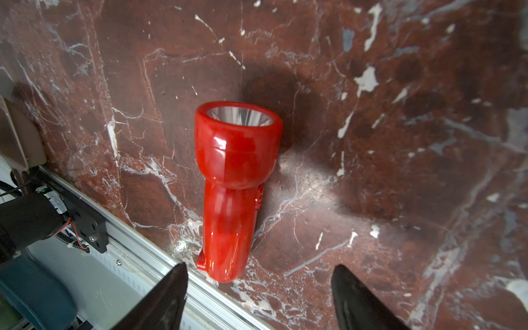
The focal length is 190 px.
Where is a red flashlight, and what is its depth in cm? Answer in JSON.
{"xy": [237, 129], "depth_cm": 8.2}
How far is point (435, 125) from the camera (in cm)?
8.6
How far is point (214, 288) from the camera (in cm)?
20.9
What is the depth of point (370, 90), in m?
0.091
